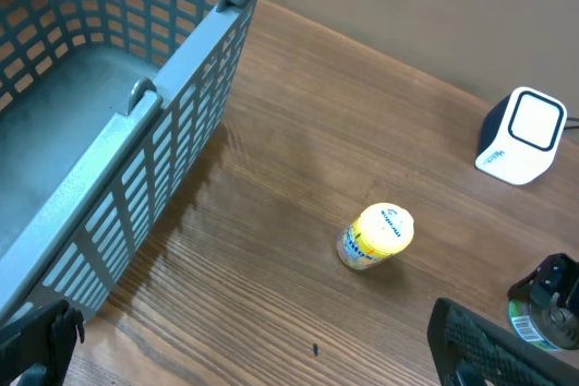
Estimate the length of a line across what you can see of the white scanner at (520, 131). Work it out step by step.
True size ≈ 14.4 cm
Edges: (504, 181), (535, 90)
Size in the image = √((535 − 504)² + (181 − 90)²) = 96 px
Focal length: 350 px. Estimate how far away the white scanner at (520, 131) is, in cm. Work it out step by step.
Depth = focal length × true size / size in the image = 350 × 14.4 / 96 = 52.5 cm
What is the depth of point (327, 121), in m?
0.559
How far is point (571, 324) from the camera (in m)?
0.368
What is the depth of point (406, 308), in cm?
43.9
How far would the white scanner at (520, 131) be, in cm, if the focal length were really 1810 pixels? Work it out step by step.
Depth = focal length × true size / size in the image = 1810 × 14.4 / 96 = 271.5 cm
